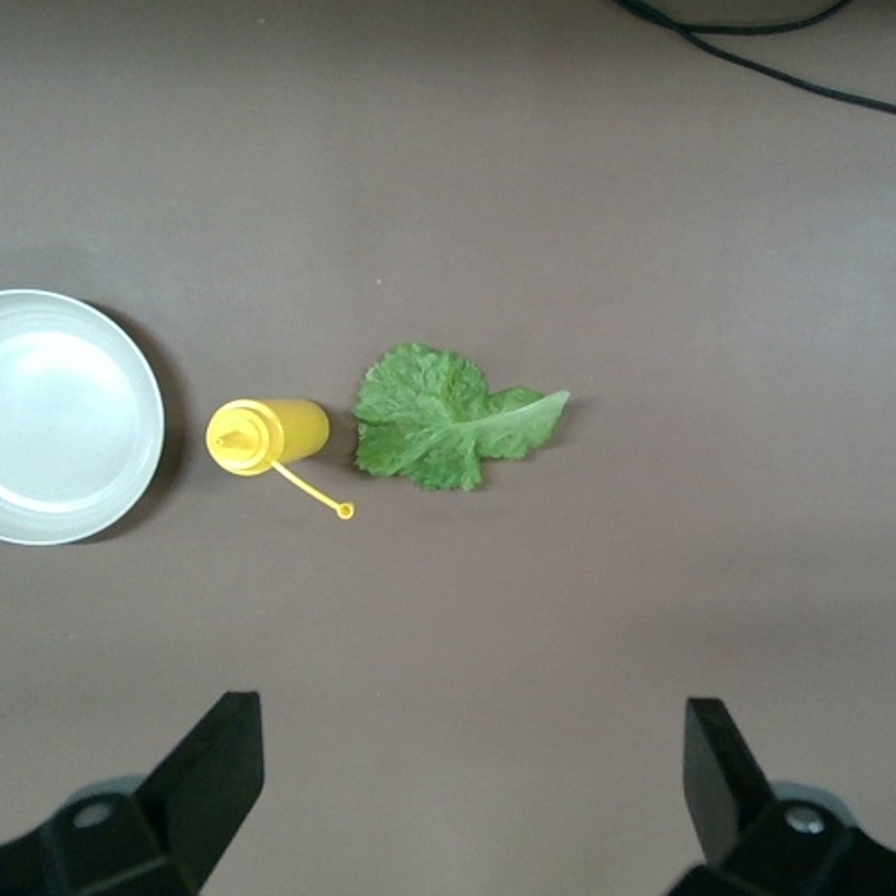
Input: Suppose the green lettuce leaf at pixel (430, 415) gets towed away from the yellow squeeze bottle at pixel (254, 437). Which side of the green lettuce leaf at pixel (430, 415) is at the front, right or left?
Output: right
Input: To shift a digital zoom from framing the yellow squeeze bottle at pixel (254, 437) to framing the green lettuce leaf at pixel (430, 415), which horizontal direction must the view pan in the image, left or right?
Output: right
